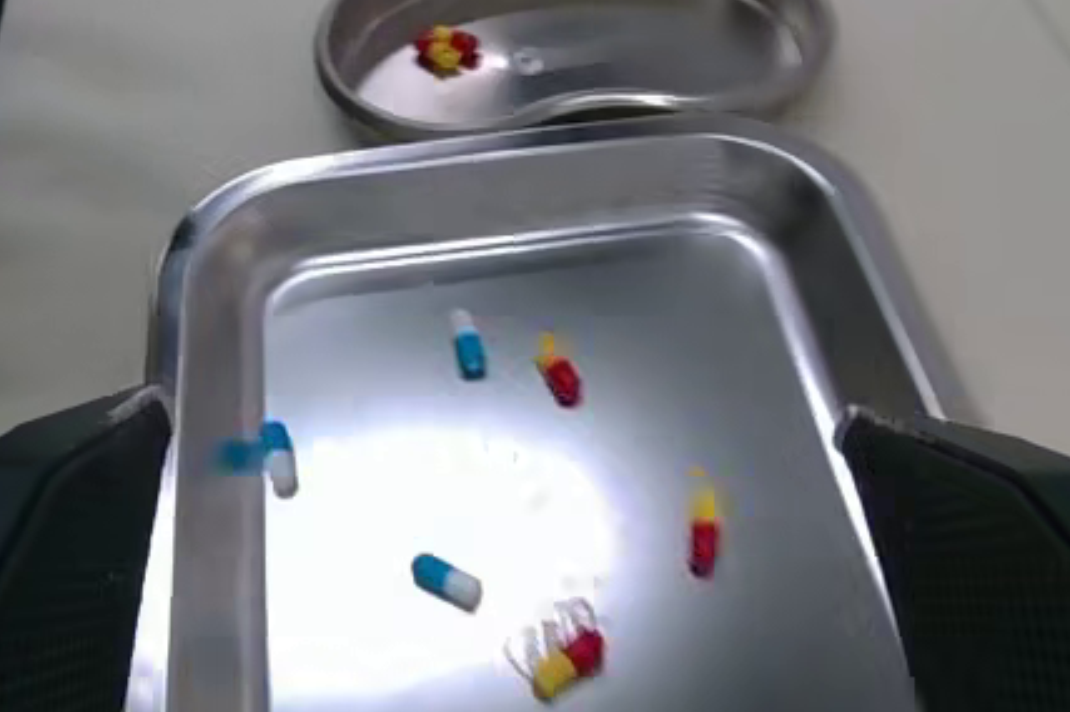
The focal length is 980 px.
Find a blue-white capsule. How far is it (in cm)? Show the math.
Position in the image: (437, 575)
Edges: (411, 564), (480, 599)
Apparent span = √((480 − 411)² + (599 − 564)²) = 77 px
Actual span ≈ 2.0 cm
Depth = focal length × actual span / apparent span = 980 × 2.0 / 77 = 25.5 cm
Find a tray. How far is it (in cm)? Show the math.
Position in the image: (615, 11)
Edges: (317, 37), (825, 2)
Apparent span = √((825 − 317)² + (37 − 2)²) = 509 px
Actual span ≈ 18.2 cm
Depth = focal length × actual span / apparent span = 980 × 18.2 / 509 = 35.0 cm
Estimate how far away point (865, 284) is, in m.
0.28
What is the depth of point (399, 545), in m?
0.26
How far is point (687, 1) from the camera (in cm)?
37.9
